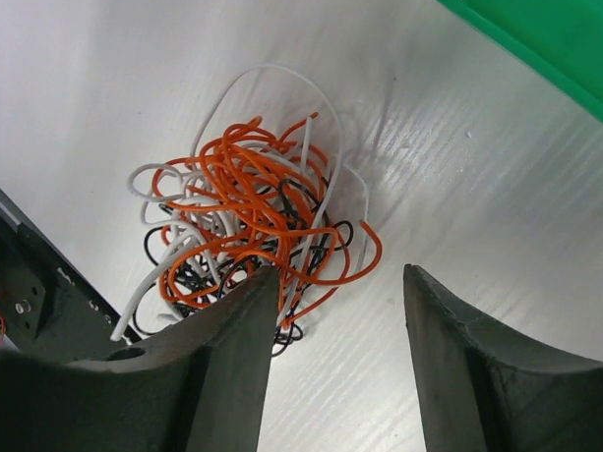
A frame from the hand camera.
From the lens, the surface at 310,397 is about 224 millimeters away.
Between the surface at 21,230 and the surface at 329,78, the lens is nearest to the surface at 329,78.
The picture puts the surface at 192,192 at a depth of 177 millimeters.
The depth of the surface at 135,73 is 227 millimeters.
